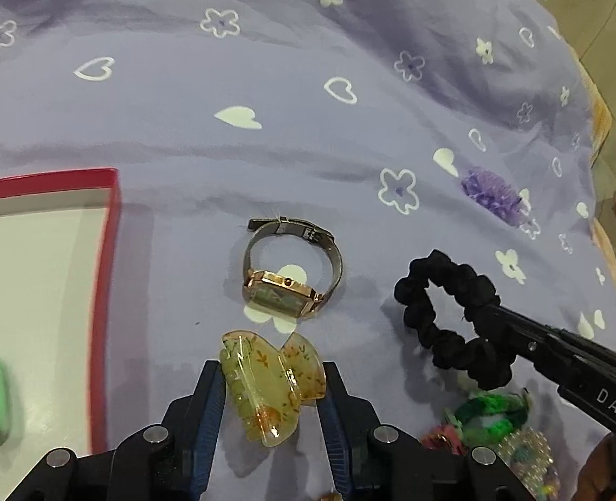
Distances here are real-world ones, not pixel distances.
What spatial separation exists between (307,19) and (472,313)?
0.359 m

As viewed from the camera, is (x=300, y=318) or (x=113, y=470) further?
(x=300, y=318)

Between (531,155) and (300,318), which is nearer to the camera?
(300,318)

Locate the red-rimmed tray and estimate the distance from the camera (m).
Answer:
(107, 267), 0.144 m

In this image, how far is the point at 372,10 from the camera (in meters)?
0.339

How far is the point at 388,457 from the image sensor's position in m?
0.066

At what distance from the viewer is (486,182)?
0.320 m

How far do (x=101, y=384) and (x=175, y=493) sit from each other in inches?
3.42

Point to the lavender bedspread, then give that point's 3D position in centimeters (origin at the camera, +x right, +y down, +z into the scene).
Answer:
(177, 109), at (-9.7, -11.2, 23.0)

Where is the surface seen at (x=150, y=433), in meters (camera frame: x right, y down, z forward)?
(-0.039, 0.046, 0.068)

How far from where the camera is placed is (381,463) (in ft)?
0.219

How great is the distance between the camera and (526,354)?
14.3 centimetres

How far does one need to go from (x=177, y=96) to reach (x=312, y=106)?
0.124m

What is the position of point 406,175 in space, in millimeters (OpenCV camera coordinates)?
(84, -65, 273)

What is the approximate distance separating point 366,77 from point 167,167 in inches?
10.67

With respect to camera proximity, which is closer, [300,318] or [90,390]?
[90,390]

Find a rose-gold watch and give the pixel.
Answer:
[291, 272]

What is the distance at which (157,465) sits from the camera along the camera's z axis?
0.061 metres

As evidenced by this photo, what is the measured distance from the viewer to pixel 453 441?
157mm

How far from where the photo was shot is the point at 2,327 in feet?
0.377
